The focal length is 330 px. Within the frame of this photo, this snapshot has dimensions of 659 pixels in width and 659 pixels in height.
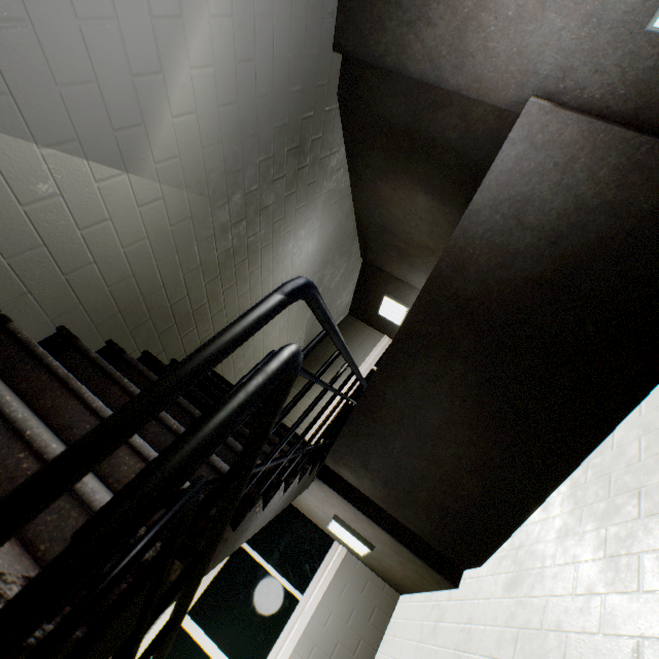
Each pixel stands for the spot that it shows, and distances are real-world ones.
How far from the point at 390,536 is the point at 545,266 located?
2.59 meters

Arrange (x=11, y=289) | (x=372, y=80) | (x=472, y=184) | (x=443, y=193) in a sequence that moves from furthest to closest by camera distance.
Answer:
1. (x=443, y=193)
2. (x=472, y=184)
3. (x=372, y=80)
4. (x=11, y=289)

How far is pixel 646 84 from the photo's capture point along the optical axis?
176 cm

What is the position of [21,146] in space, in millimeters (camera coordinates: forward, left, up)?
(1348, 1261, 748)

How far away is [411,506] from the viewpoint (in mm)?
2807

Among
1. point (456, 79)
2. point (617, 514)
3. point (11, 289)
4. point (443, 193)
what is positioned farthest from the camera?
point (443, 193)

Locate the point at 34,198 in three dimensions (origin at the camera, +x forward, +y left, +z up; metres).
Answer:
(1.47, 1.32, 0.59)

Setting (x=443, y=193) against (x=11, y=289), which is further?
(x=443, y=193)

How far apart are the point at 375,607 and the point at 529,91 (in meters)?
5.14

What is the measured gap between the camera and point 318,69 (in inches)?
99.3

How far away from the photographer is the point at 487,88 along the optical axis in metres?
2.14

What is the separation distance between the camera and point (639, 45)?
1.70 meters

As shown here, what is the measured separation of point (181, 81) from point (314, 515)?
4.38m

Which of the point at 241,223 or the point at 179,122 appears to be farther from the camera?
the point at 241,223

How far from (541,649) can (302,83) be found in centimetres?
375

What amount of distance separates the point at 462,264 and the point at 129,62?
2151 millimetres

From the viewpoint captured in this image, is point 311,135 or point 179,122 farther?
point 311,135

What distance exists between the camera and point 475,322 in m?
2.34

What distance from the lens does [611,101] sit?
6.13ft

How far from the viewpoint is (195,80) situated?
1.79 m

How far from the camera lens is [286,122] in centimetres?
253

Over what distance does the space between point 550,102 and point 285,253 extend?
2.44m

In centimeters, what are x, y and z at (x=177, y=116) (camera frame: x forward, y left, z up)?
(181, 84, 117)
